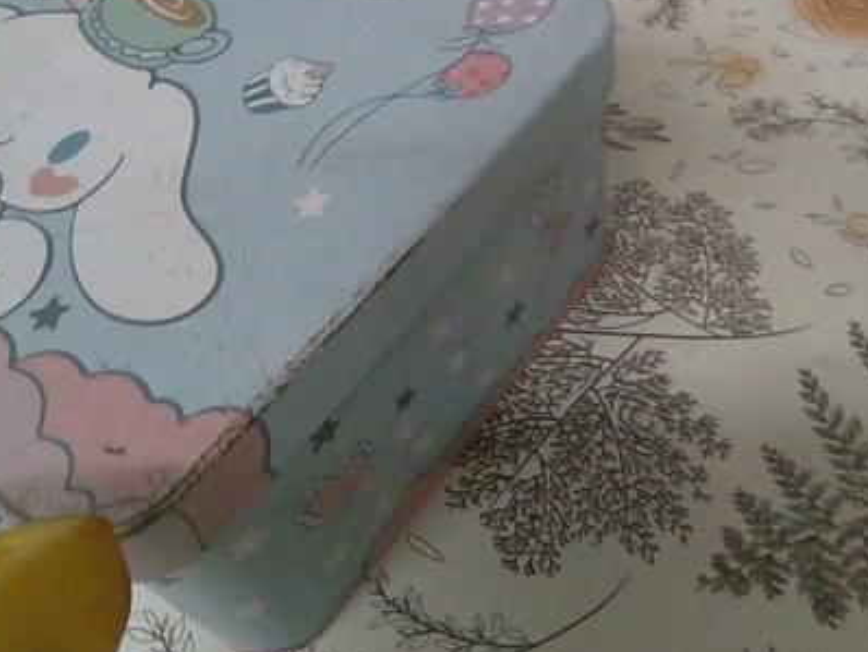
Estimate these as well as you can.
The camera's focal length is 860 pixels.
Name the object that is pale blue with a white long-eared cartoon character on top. a lidded tin box
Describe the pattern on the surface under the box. It has dark leafy sprigs and some orange plant motifs on an off-white background.
How far forward is the tin at column 162, row 142, measured from the fingertips along where the gripper points, in cm? 7.0
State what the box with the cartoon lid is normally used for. It is used for storing small items or treats.
How far does the tin at column 162, row 142 sit to either side of the jaws, in cm? Positive means left. 6.6
